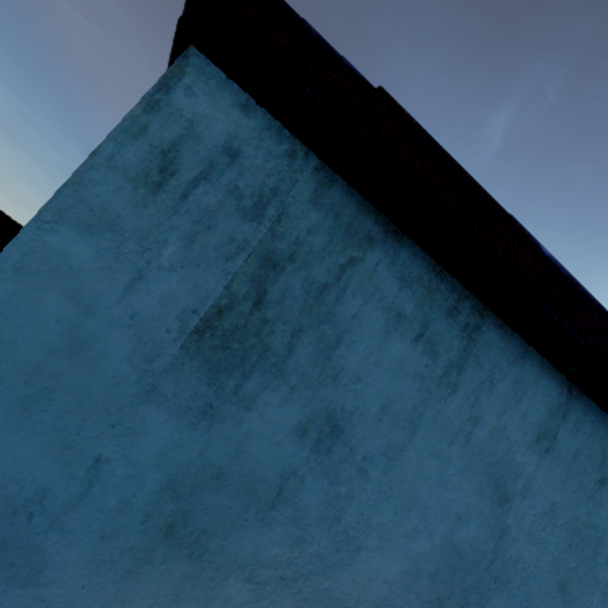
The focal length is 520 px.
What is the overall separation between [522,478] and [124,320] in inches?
55.3

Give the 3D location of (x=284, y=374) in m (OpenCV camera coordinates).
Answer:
(-0.06, 0.21, 1.52)

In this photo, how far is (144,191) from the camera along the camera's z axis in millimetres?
1431

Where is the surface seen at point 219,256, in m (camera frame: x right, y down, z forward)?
(-0.25, -0.13, 1.49)

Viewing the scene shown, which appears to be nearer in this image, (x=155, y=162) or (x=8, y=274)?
(x=8, y=274)

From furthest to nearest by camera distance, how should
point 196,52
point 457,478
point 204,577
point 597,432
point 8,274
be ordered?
1. point 597,432
2. point 457,478
3. point 196,52
4. point 204,577
5. point 8,274

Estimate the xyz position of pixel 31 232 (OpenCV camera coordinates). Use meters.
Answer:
(-0.70, -0.18, 1.31)

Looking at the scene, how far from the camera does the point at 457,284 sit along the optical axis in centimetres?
178

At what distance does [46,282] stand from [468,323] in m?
1.31

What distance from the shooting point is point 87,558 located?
1278 mm

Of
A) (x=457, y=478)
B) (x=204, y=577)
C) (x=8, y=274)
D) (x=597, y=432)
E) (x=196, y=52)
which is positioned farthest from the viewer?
(x=597, y=432)

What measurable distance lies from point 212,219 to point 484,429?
3.68 ft

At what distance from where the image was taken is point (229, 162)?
1.53 meters

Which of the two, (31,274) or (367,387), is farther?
(367,387)

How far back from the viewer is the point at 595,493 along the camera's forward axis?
190cm

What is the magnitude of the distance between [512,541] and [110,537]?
4.23 ft

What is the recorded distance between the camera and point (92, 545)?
129 centimetres

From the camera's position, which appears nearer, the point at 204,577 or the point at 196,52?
the point at 204,577

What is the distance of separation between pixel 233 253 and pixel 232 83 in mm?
511

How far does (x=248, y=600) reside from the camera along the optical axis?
1.41 meters

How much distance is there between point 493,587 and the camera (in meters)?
1.70

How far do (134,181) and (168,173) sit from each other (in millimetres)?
98

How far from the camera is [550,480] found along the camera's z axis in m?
1.84
